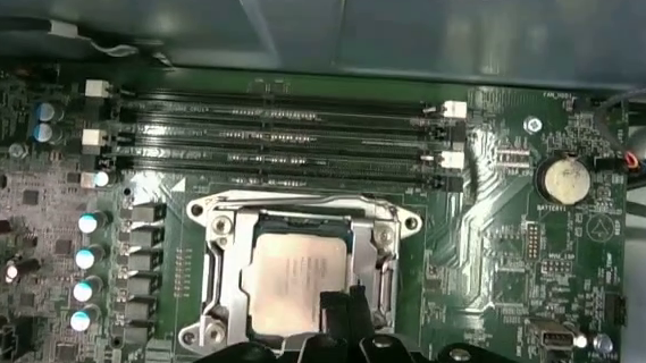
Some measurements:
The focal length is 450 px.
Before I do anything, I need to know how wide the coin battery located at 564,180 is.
2.3 centimetres
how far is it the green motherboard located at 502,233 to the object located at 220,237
12.3 centimetres
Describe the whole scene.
A green circuit board sits in front of a grey metal panel, with a processor in a silver socket frame near the middle and long black memory slots above it. A round coin battery is on the right, and a group of cylindrical capacitors lines the left side. Black gripper fingers extend from the bottom edge over the lower part of the processor.
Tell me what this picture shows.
A close view of a green computer motherboard with a processor in its socket and a black gripper reaching in from the bottom edge.
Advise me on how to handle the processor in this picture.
Hold the processor only by its edges, and avoid touching the contacts underneath or in the socket.
